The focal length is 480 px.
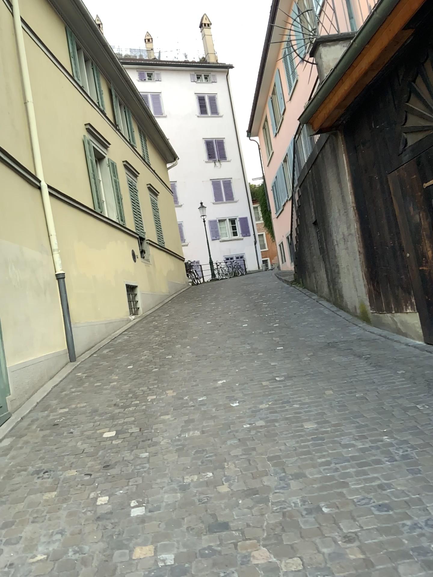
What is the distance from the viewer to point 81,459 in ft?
12.1

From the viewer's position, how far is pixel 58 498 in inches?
121

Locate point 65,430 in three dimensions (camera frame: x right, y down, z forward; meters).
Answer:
(-1.42, 1.34, 4.50)

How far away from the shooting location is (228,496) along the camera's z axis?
9.30 ft

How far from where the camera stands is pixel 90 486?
319 cm

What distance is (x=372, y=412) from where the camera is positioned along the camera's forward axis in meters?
3.86

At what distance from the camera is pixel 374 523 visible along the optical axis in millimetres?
2395

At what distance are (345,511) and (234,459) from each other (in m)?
0.97

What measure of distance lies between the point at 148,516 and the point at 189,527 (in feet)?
0.95

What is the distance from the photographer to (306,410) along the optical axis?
411cm

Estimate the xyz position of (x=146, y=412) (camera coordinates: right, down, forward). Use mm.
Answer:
(-689, 1224, 4691)

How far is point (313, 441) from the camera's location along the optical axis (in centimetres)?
345

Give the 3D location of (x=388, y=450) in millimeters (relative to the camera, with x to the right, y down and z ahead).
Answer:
(1118, 1075, 3158)

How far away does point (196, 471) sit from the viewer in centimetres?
322
